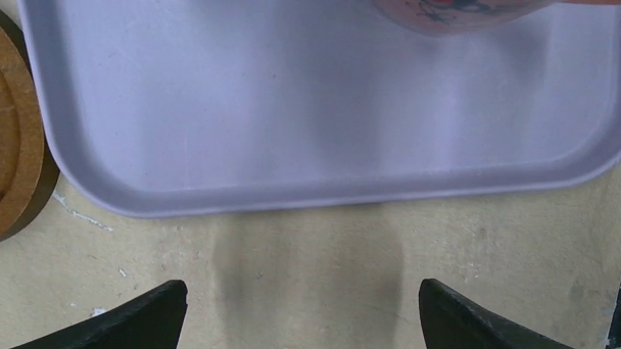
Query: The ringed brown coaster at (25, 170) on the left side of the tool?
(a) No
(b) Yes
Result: b
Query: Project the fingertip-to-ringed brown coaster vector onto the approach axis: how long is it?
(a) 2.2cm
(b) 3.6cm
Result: b
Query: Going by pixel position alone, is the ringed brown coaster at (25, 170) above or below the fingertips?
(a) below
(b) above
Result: b
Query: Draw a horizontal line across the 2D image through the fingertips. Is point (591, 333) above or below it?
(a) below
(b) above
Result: a
